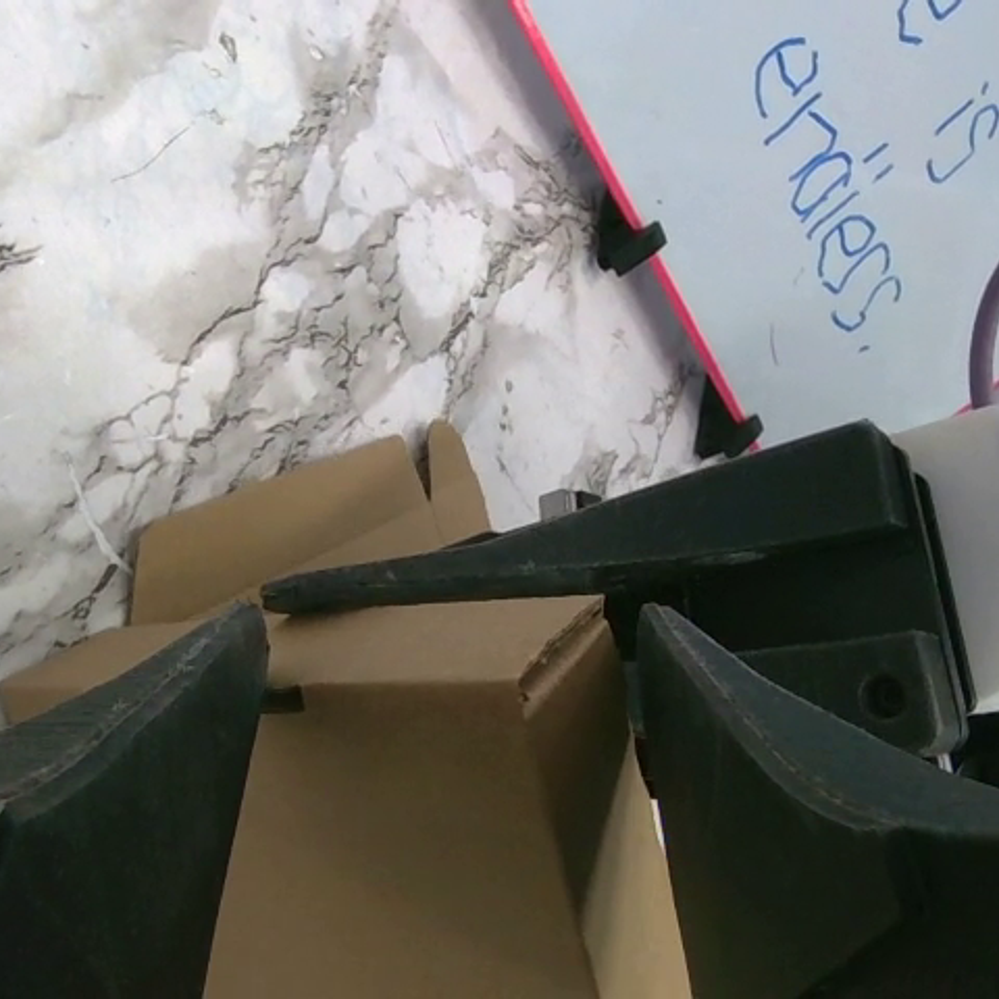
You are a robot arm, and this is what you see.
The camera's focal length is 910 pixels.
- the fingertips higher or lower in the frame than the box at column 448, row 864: Higher.
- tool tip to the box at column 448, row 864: 0.04 meters.
